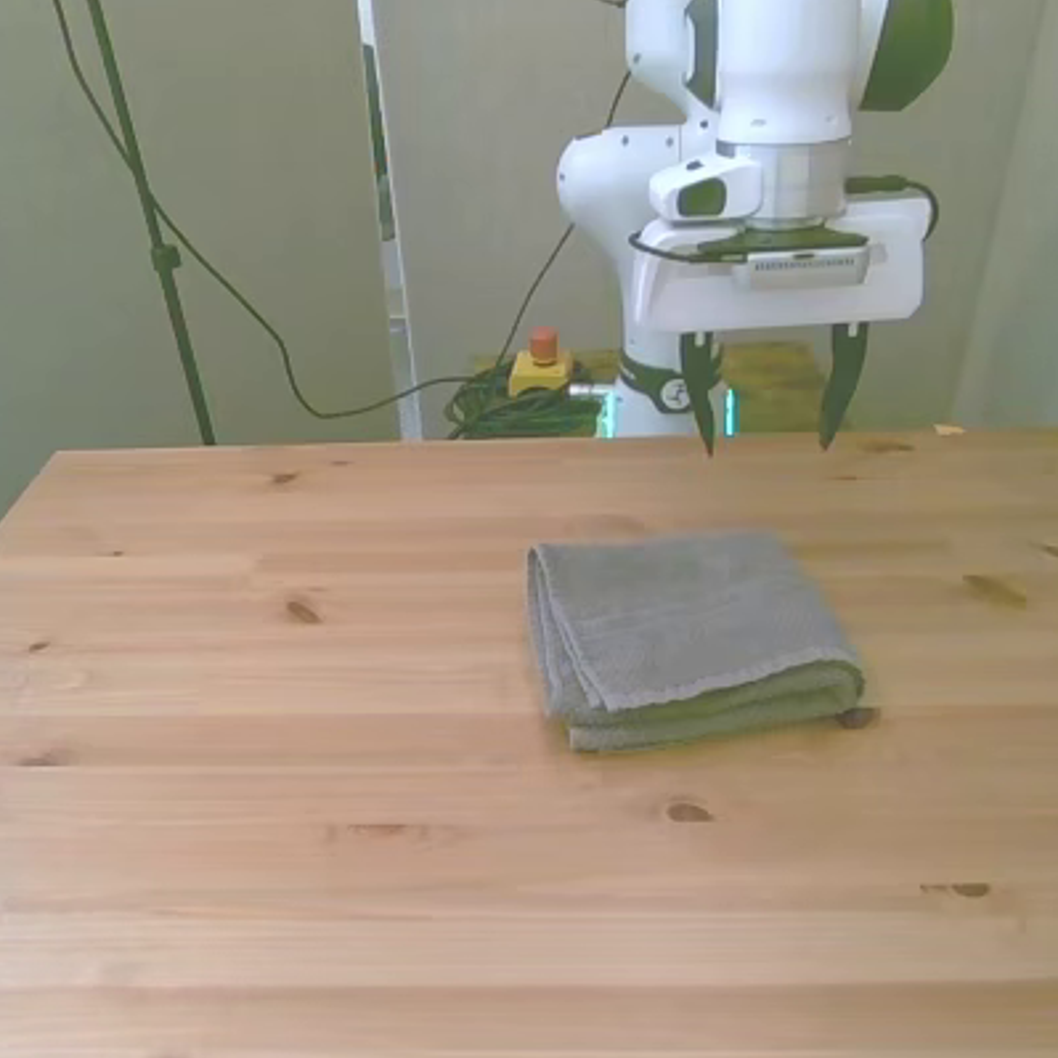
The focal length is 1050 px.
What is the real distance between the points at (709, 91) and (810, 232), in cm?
11.7
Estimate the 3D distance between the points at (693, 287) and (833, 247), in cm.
9.7
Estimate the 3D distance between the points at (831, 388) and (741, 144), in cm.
19.2
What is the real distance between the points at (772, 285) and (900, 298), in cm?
8.9
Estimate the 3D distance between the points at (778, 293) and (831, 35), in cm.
16.3
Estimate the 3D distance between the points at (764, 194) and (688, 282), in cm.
7.8
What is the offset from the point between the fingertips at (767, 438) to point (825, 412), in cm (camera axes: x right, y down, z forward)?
3.9, -1.8, -1.8
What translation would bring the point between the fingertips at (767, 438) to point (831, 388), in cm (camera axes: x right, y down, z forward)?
3.9, -3.4, -3.0
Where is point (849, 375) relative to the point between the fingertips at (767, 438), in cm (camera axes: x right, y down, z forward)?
5.1, -4.3, -3.5
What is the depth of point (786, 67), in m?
0.627
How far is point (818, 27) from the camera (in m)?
0.616
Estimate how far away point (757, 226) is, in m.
0.694
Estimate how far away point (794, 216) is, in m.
0.667
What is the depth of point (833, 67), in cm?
63.0
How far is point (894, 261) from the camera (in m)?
0.708
